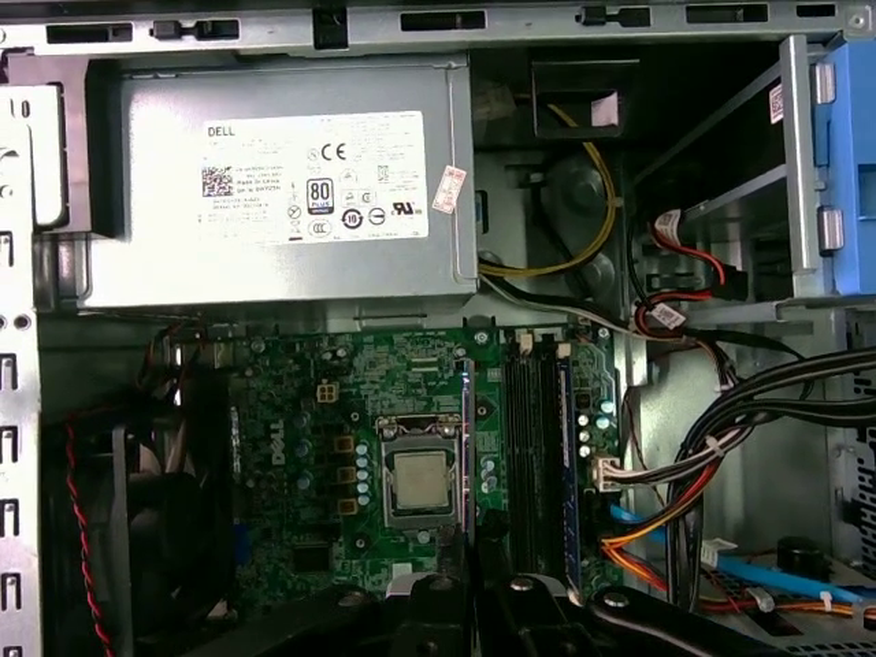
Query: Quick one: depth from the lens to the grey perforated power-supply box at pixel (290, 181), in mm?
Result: 179 mm
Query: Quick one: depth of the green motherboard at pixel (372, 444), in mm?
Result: 317 mm
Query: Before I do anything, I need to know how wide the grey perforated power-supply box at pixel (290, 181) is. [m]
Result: 0.079 m
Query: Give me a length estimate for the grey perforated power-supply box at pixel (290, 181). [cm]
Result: 11.7 cm
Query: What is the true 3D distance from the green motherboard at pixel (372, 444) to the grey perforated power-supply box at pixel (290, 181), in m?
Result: 0.180 m
